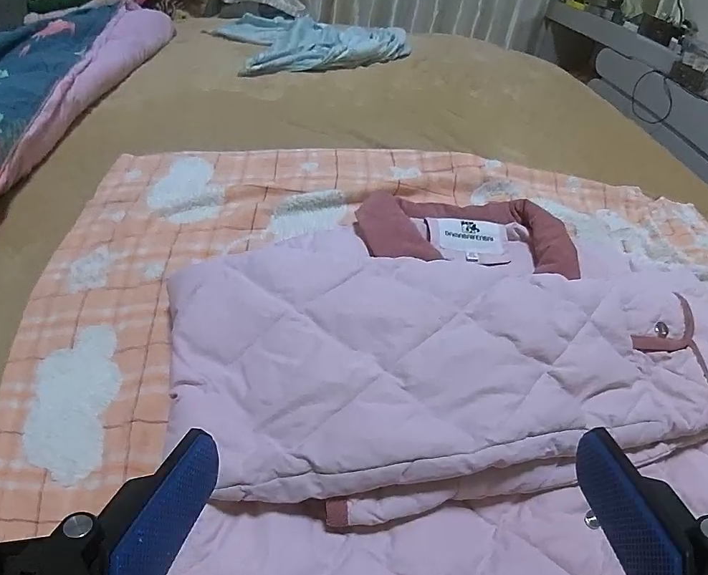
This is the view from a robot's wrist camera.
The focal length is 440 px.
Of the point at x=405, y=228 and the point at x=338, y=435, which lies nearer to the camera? the point at x=338, y=435
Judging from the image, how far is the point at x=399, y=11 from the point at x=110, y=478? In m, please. 2.674 m
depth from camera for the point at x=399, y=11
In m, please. 2.227 m
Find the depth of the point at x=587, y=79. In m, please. 2.064 m
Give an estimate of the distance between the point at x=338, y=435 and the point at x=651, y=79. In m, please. 2.145 m
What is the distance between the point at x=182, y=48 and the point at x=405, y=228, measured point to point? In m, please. 1.015 m
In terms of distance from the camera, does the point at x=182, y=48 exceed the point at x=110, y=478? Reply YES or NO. YES
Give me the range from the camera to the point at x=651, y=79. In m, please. 1.519 m
